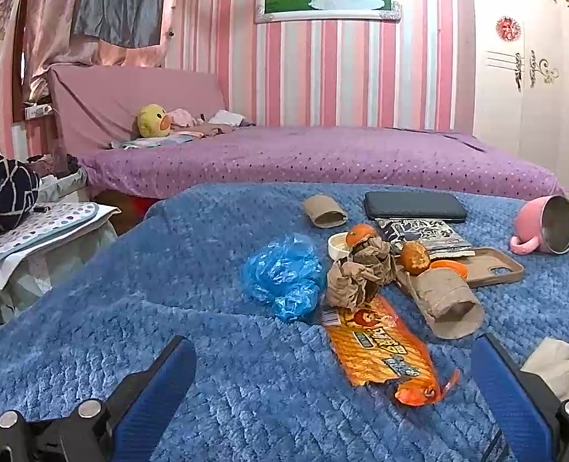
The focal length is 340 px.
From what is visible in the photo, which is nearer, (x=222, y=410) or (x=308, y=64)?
(x=222, y=410)

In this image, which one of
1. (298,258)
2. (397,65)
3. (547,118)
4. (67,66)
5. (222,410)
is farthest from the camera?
(397,65)

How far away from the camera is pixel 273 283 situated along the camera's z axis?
26.4 cm

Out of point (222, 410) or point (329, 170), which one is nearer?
point (222, 410)

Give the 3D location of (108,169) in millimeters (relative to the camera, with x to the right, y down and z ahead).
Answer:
(-800, -277, 1354)

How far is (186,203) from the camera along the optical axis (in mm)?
546

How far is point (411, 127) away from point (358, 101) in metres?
0.535

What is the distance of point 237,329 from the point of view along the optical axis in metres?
0.249

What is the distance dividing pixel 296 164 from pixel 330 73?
2.085 m

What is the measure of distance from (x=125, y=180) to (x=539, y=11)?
300.0 cm

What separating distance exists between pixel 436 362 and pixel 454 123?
304.2cm

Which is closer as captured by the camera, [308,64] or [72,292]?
[72,292]

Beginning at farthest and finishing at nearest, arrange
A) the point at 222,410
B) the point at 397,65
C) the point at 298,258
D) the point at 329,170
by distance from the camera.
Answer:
1. the point at 397,65
2. the point at 329,170
3. the point at 298,258
4. the point at 222,410

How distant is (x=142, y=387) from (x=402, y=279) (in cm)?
27.4

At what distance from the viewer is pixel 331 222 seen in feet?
1.496

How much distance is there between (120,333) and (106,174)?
133.6 centimetres

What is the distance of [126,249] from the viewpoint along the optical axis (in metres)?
0.403

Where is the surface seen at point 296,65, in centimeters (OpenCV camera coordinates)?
(7.4, -153.2, 286.4)

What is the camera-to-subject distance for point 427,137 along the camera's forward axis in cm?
195.9

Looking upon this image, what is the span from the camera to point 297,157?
1191 millimetres

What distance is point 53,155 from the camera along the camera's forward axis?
1.307 metres

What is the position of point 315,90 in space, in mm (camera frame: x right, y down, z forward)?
(258, -1297, 2907)

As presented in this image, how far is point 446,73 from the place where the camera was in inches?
99.87
